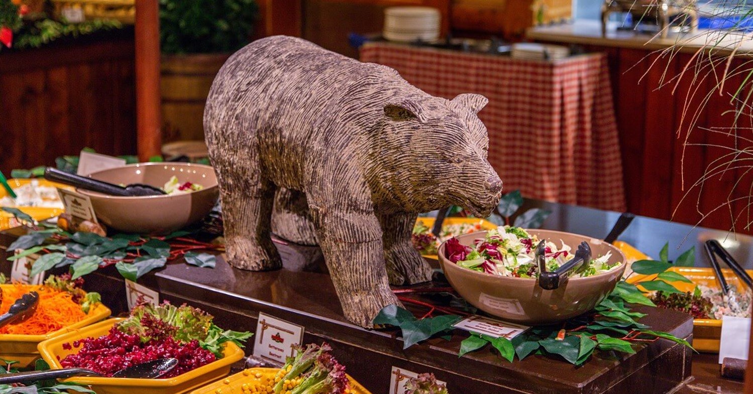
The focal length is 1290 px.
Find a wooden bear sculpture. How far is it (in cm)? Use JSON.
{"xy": [342, 162], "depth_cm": 234.3}
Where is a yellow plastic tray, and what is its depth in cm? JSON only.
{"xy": [456, 221], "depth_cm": 313.4}
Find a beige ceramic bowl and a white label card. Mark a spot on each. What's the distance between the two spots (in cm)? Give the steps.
Beige ceramic bowl: at (529, 290), depth ≈ 220.4 cm
White label card: at (491, 327), depth ≈ 228.8 cm
Difference in the image plane ≈ 9.2 cm
Depth difference = 228.8 − 220.4 = 8.4 cm
Total distance = √(difference in the image plane² + depth difference²) = √(9.2² + 8.4²) = 12.5 cm
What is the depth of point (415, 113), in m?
2.271
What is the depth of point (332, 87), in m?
2.408
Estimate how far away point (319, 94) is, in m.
2.418
